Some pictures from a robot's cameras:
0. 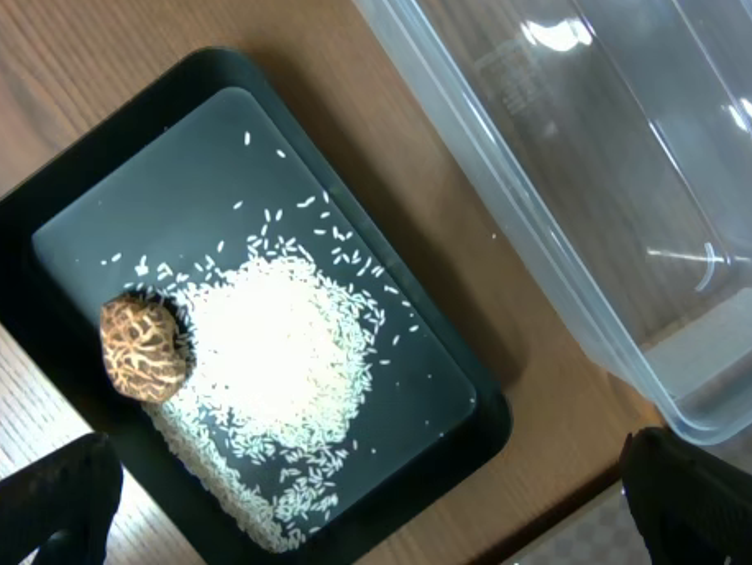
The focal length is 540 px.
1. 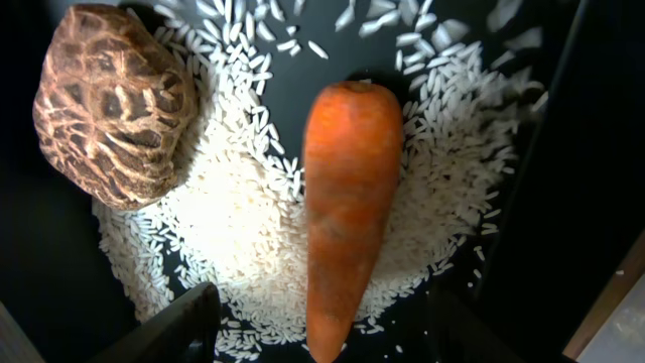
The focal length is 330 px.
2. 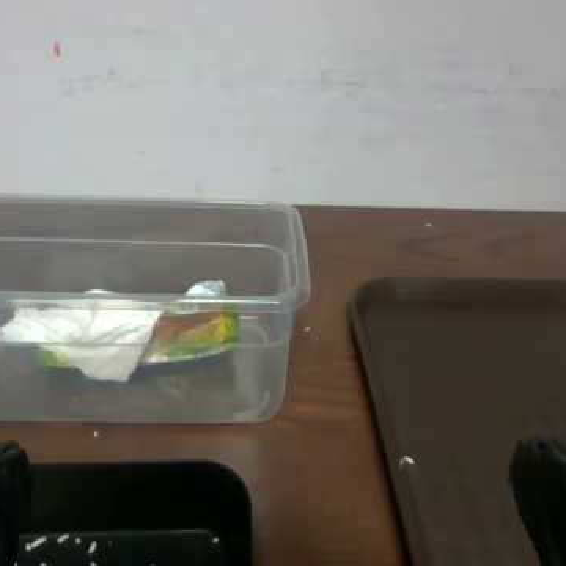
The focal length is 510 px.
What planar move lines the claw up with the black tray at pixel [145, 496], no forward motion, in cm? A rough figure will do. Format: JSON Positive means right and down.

{"right_cm": -6, "down_cm": 13}

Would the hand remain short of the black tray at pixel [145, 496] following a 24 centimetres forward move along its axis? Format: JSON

{"answer": false}

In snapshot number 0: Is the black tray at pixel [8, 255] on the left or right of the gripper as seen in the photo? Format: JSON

{"answer": "left"}

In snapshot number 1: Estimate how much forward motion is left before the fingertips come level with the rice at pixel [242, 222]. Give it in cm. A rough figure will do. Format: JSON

{"answer_cm": 4}

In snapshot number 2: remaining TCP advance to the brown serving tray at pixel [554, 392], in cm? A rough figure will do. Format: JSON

{"answer_cm": 21}

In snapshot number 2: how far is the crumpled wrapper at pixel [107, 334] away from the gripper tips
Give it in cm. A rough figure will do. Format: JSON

{"answer_cm": 19}

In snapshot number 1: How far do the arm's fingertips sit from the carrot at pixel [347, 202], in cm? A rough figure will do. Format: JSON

{"answer_cm": 3}

